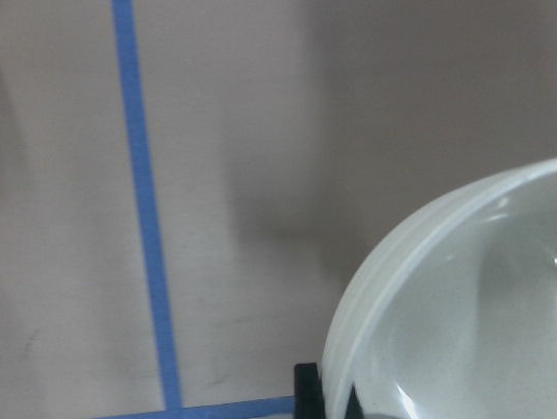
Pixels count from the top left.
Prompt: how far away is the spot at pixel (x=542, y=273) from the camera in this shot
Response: 18.5 cm

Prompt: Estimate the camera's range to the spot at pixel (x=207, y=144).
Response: 24.4 cm

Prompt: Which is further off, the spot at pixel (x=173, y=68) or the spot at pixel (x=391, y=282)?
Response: the spot at pixel (x=173, y=68)

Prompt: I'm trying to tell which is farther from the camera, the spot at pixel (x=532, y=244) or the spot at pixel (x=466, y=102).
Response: the spot at pixel (x=466, y=102)

